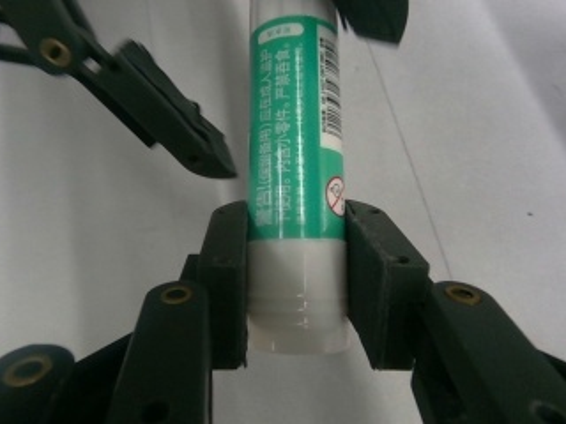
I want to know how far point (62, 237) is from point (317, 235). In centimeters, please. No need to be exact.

Approximately 11 cm.

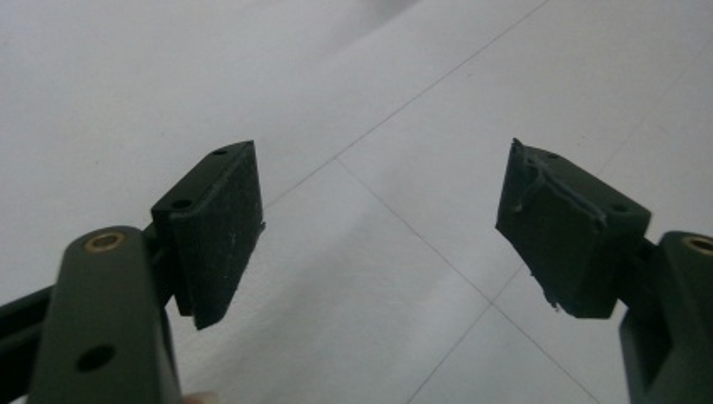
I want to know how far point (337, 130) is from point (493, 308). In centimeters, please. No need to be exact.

Approximately 11 cm.

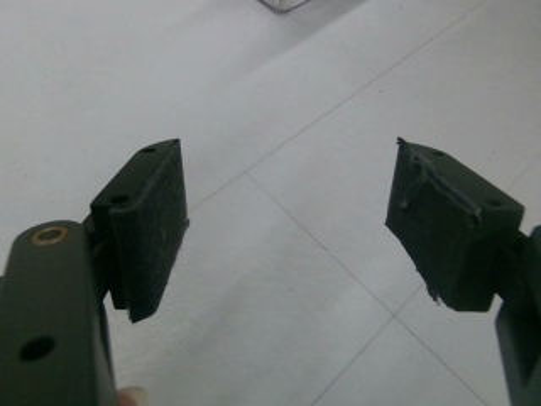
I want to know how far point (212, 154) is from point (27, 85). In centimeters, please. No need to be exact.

Approximately 12 cm.

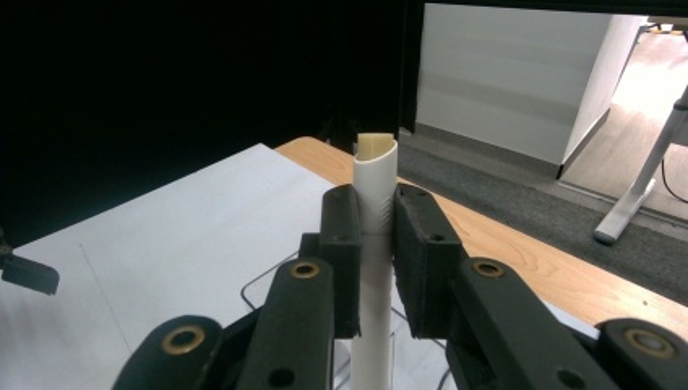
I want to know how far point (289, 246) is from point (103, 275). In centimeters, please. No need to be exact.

Approximately 21 cm.

